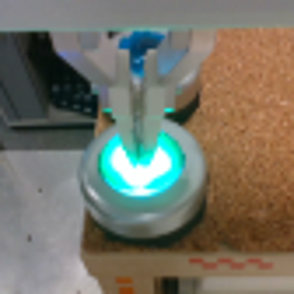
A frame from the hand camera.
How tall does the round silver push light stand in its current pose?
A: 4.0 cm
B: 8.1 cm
A
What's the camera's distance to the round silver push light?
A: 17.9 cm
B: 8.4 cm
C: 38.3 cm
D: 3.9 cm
A
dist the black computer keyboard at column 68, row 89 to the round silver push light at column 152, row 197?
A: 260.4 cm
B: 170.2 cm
B
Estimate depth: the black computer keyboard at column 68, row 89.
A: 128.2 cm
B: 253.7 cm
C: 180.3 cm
C
